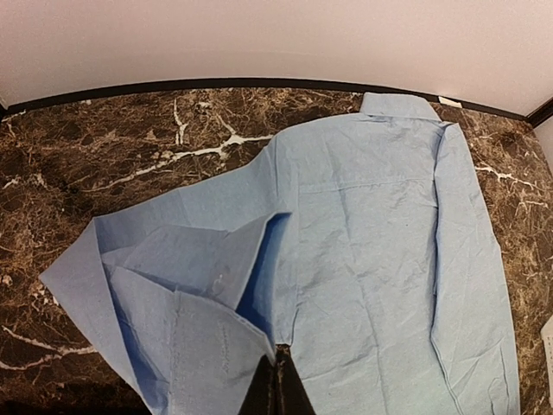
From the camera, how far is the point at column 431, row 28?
Approximately 33.2 centimetres.
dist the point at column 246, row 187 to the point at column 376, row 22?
About 28.2 centimetres.
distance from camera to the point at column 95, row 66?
Maybe 32.3 centimetres.
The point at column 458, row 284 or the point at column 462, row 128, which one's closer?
Looks like the point at column 458, row 284.
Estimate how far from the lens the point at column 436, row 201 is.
Approximately 36.5 centimetres.
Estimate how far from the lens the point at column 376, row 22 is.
That's 32.8 centimetres.
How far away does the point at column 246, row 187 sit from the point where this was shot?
Approximately 32.9 centimetres.
